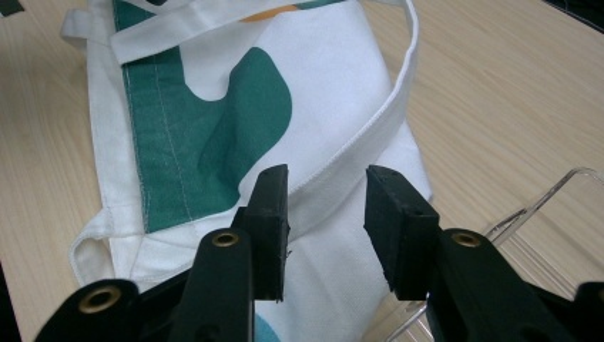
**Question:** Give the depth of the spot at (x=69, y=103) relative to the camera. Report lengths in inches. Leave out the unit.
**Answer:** 10.7

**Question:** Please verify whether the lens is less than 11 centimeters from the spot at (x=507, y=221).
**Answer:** No.

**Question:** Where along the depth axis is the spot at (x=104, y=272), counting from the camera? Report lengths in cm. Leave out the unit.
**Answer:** 17.9

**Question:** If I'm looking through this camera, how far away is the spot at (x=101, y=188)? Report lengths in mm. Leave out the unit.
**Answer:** 203

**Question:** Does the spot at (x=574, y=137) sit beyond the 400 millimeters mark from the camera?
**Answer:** No.

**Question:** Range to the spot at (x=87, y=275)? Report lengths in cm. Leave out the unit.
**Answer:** 17.5

